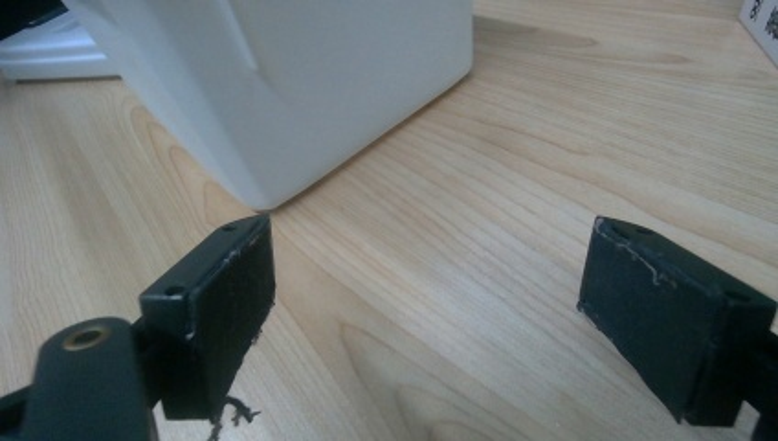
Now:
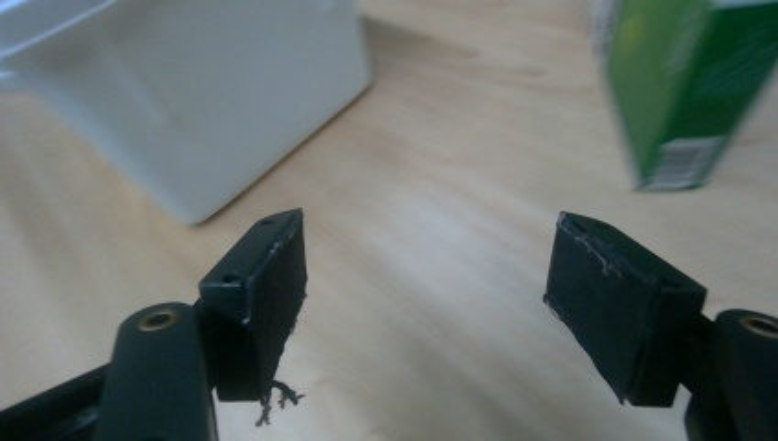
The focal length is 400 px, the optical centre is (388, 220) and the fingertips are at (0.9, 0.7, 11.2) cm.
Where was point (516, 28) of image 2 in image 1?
[640, 17]
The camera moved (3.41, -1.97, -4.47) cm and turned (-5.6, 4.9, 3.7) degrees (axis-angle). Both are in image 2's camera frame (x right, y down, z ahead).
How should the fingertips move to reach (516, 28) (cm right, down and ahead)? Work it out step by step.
Same point in image 1: (640, 17)
Lens distortion: small
Corrected for the turn = (640, 17) rotated by (5.6, -4.9, -3.7) degrees = (593, -39)
Parallax in x = 593 − 516 = 77 px
Pixels from centre = 593 − 388 = 205 px
Depth = (focal length × move right − pixels from centre × move ahead) / parallax = (400 × 3.41 − 205 × (-4.47)) / 77 = (1364 − (-916.35)) / 77 = 2280.35 / 77 = 29.6 cm
Right of the camera ≈ 9.6 cm
Down from the camera ≈ -14.3 cm
From the fingertips = (right, down, depth) − fingertips = (9.6, -14.3, 29.6) − (0.9, 0.7, 11.2) = (8.7, -15.0, 18.4) cm
Between the fingers? no
